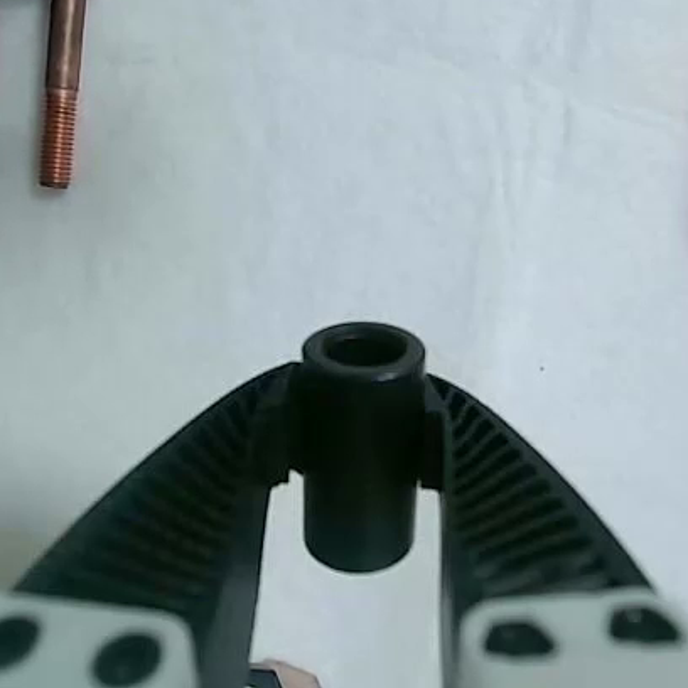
the black sleeve end-to-end length (mm): 42
the black sleeve width, estimated (mm): 21
